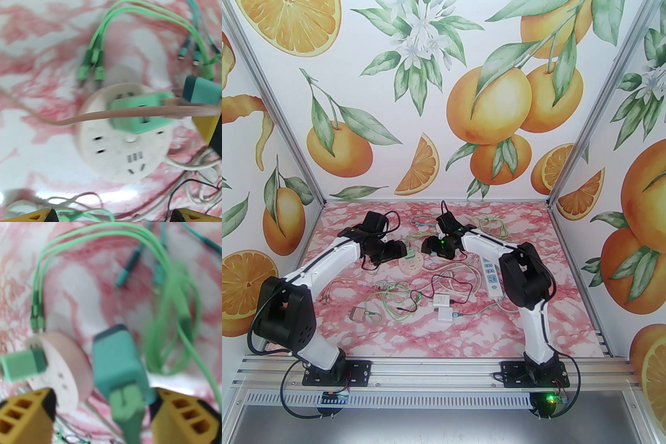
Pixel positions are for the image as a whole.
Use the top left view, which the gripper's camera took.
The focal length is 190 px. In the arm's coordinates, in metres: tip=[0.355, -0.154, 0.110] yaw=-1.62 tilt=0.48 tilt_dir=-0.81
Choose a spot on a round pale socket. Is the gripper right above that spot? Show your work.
Round pale socket: at (118, 150)
Where the gripper would land: (69, 158)
Error right in the picture ≈ 0.042 m
Error up in the picture ≈ 0.012 m
Picture right, in the arm's axes = (cos(yaw), sin(yaw)) = (cos(-1.62), sin(-1.62)) = (-0.049, -0.999)
Picture up, in the arm's axes = (-sin(yaw), cos(yaw)) = (0.999, -0.049)
Move = error right × picture right + error up × picture up = 0.042 × (-0.049, -0.999) + 0.012 × (0.999, -0.049) = (0.010, -0.043) m
Goal = tip + move = (0.355, -0.154) + (0.010, -0.043) = (0.365, -0.197) m
Distance to move = √(0.010² + (-0.043)²) = 0.044 m
Lined up (within 0.02 m)? 0.044 ≥ 0.02, so no
